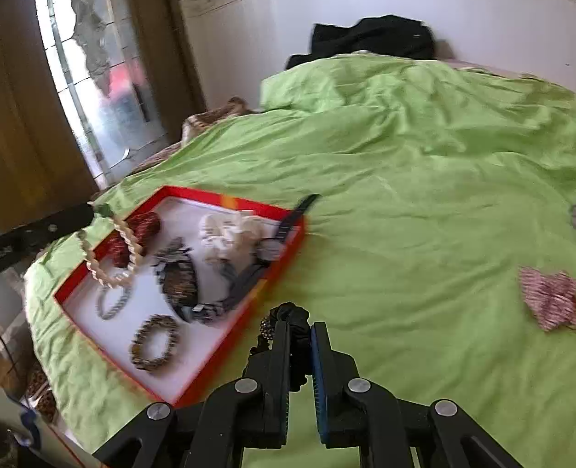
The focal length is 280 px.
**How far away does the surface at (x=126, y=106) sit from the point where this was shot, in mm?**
885 millimetres.

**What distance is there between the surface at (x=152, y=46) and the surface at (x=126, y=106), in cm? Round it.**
Looks like 28 centimetres.

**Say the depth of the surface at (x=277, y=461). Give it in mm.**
That's 158 millimetres.

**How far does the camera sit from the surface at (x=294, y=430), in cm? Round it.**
About 18 centimetres.

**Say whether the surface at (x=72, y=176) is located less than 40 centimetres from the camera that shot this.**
No

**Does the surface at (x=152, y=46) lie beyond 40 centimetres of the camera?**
Yes

